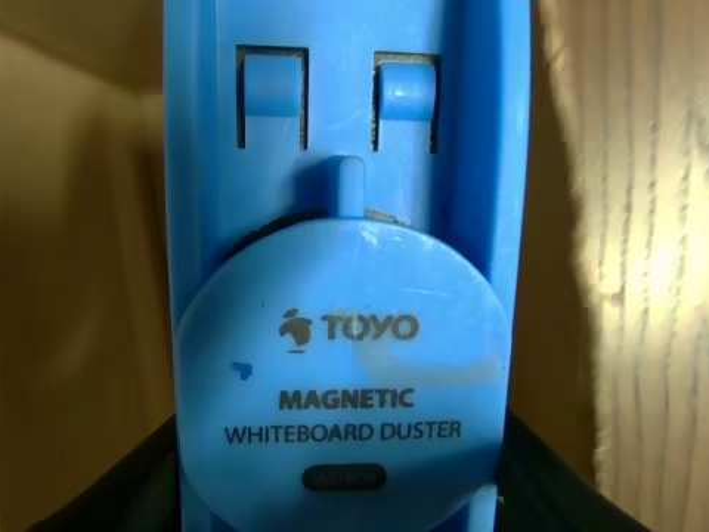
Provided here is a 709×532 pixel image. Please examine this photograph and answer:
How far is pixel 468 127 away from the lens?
0.075 m

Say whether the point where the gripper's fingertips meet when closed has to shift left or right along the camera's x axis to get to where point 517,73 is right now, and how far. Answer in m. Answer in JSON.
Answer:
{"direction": "right", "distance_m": 0.029}

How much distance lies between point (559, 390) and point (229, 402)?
16.9 cm

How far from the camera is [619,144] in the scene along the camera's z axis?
0.189 meters

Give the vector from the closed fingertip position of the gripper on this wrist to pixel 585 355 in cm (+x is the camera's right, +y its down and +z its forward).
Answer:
(9.9, 0.2, 10.2)

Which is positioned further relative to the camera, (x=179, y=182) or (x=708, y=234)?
(x=708, y=234)

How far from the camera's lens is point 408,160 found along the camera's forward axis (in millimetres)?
77

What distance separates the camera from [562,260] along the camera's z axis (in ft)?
0.637

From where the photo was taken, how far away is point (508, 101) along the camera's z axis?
70mm

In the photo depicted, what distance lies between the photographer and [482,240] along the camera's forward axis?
7.4cm

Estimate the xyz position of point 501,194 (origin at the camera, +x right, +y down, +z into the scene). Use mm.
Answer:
(21, -10, 71)

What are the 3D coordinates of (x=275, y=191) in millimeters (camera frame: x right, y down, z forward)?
(-12, -12, 74)

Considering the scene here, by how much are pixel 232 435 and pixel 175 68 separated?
52 mm

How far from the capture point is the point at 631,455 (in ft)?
0.656

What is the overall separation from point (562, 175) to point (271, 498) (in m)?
0.168

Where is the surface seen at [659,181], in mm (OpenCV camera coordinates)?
(117, -33, 189)

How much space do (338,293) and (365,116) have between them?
2.8 centimetres

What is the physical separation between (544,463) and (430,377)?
0.020 metres

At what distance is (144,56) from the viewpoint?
0.643 feet

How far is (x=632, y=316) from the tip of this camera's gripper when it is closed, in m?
0.153

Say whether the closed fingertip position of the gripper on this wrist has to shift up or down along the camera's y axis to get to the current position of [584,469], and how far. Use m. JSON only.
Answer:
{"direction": "down", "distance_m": 0.050}

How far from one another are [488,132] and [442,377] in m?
0.037

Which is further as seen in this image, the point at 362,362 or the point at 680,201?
the point at 680,201

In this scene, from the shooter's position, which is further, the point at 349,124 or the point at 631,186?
the point at 631,186

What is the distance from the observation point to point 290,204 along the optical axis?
0.075m
